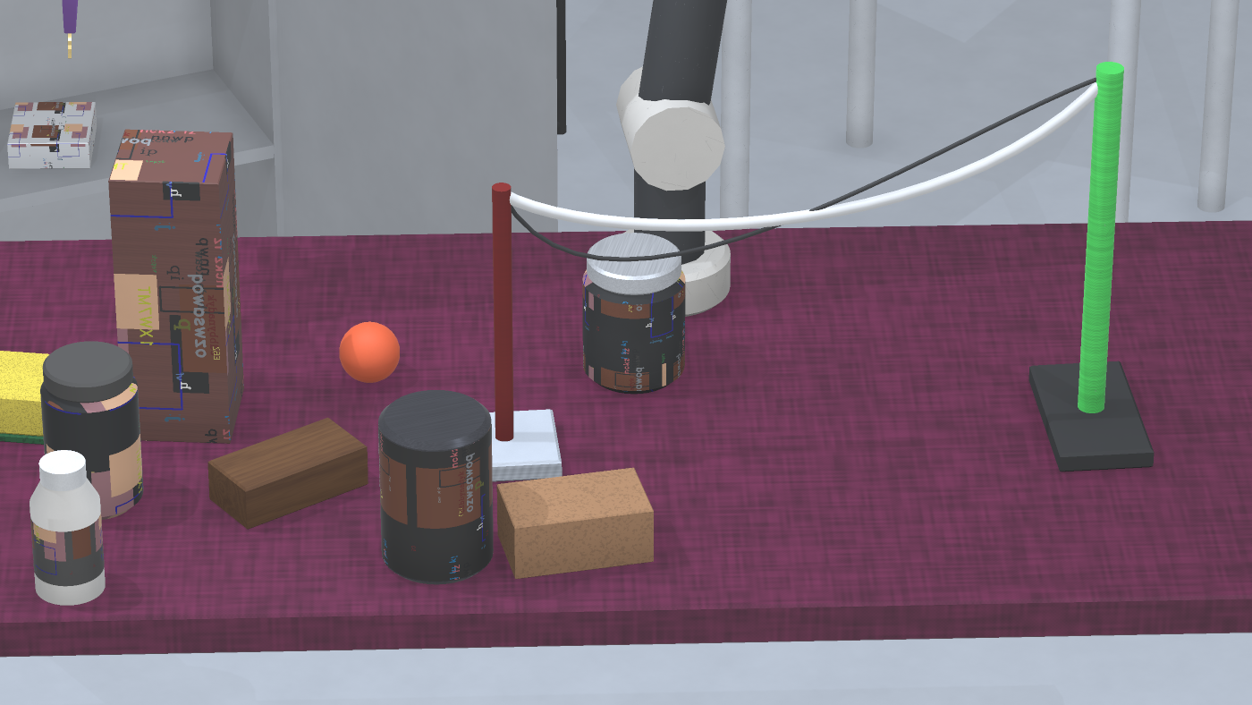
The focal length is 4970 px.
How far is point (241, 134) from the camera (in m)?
4.72
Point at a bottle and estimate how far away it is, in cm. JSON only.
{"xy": [66, 531], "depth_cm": 322.5}
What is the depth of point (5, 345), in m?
3.54
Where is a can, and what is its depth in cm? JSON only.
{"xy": [435, 487], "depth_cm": 323.3}
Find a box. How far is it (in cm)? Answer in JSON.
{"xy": [575, 522], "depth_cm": 327.0}
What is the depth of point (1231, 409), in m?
3.47
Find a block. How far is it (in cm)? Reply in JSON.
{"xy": [288, 472], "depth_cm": 333.5}
